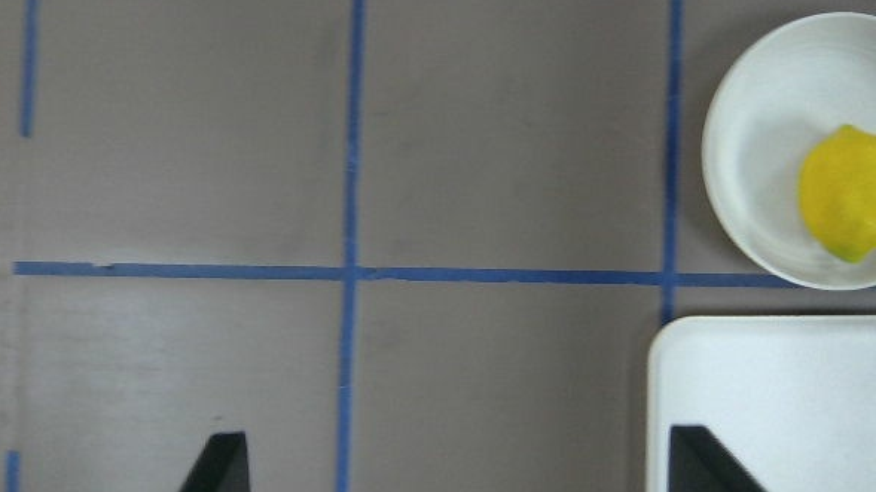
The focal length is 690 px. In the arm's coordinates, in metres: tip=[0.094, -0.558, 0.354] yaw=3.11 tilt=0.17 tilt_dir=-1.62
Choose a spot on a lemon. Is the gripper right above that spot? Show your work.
Lemon: pixel (838, 174)
Where the gripper would land: (421, 304)
Error right in the image ≈ 0.281 m
Error up in the image ≈ 0.085 m
Image right, in the arm's axes = (cos(yaw), sin(yaw)) = (cos(3.11), sin(3.11)) = (-1.000, 0.032)
Image up, in the arm's axes = (-sin(yaw), cos(yaw)) = (-0.032, -1.000)
Move = error right × image right + error up × image up = 0.281 × (-1.000, 0.032) + 0.085 × (-0.032, -1.000) = (-0.284, -0.076) m
Target = tip + move = (0.094, -0.558) + (-0.284, -0.076) = (-0.190, -0.634) m
Length of the move = √((-0.284)² + (-0.076)²) = 0.294 m
Lined up (within 0.02 m)? 0.294 ≥ 0.02, so no
